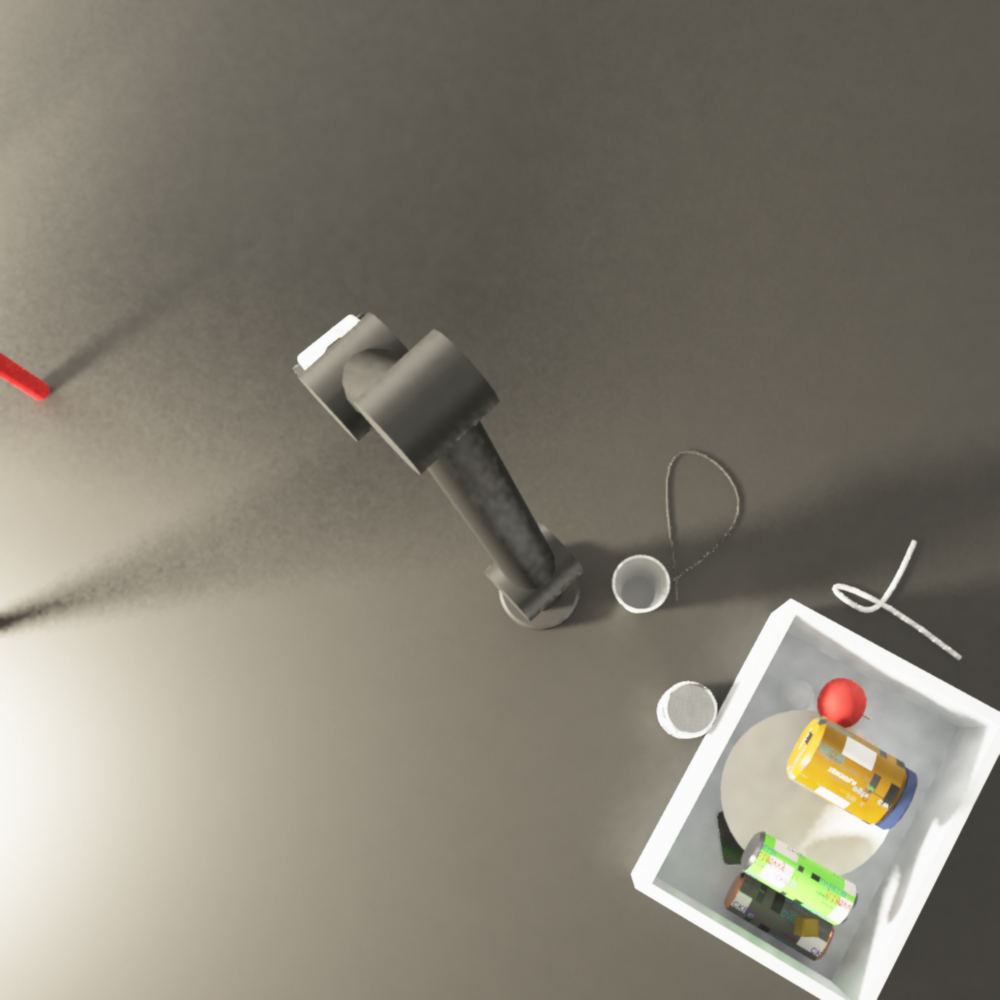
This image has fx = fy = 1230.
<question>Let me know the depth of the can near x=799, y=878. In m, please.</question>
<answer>The photo places the can near x=799, y=878 at a depth of 1.46m.</answer>
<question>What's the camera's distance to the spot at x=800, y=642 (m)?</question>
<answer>The range from the camera to the spot at x=800, y=642 is 1.68m.</answer>
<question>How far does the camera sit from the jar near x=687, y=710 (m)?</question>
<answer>The distance from the camera to the jar near x=687, y=710 is 1.54m.</answer>
